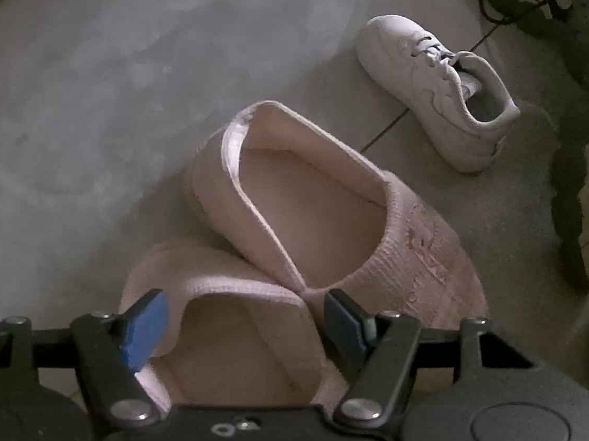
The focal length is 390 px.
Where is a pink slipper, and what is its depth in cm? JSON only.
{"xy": [300, 203], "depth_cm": 27.0}
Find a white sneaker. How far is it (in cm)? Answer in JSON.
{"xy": [457, 97], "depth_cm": 22.5}
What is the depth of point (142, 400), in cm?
6.2
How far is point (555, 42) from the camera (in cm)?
27.8
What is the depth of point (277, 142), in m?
0.254
